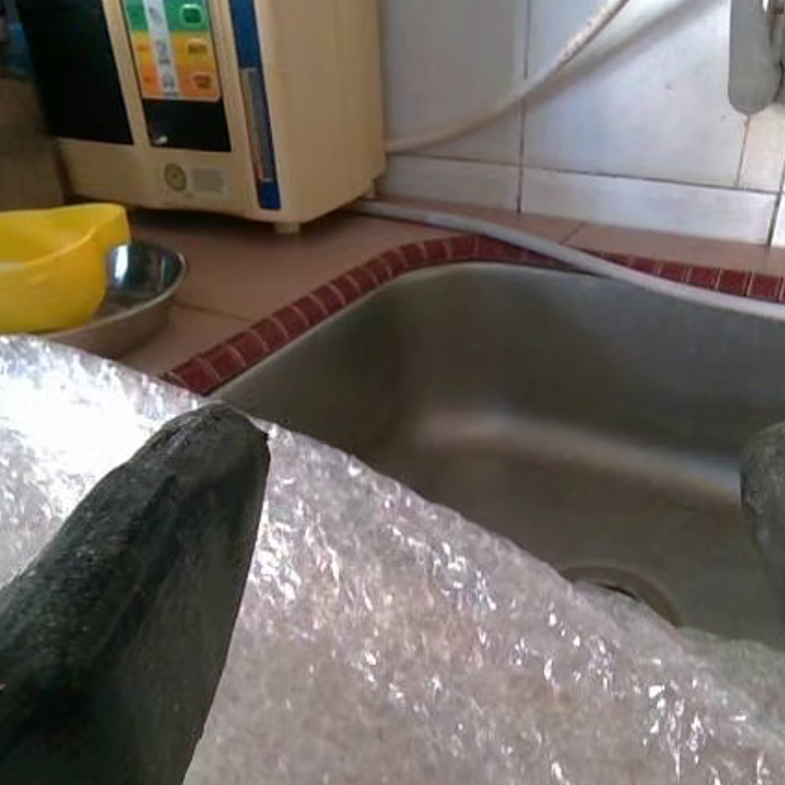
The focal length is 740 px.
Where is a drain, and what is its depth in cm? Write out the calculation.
Position in the image: (593, 571)
Edge pixels: (577, 565), (675, 606)
Span in pixels = √((675 − 577)² + (606 − 565)²) = 106 px
True span ≈ 6.3 cm
Distance from the camera = focal length × true span ÷ span in pixels = 740 × 6.3 ÷ 106 = 44.0 cm
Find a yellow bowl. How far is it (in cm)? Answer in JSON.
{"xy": [54, 287], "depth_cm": 35.5}
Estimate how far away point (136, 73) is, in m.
0.501
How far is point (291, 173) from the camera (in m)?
0.496
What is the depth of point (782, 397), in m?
0.477
